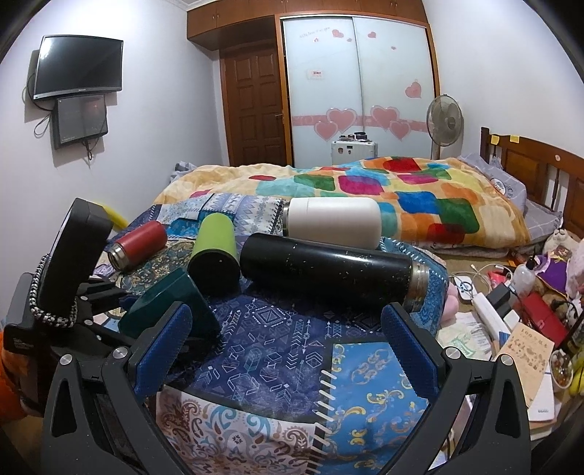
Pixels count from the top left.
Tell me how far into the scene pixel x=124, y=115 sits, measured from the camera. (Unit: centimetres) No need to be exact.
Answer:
113 cm.
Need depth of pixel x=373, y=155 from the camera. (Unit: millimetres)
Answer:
1612 mm.
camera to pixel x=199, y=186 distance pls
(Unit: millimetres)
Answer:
849 mm.
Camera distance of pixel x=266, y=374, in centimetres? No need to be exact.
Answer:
17 cm.
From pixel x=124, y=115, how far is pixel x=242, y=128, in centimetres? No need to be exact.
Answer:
170 cm.
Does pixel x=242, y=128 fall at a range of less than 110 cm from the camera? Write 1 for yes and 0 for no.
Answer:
0
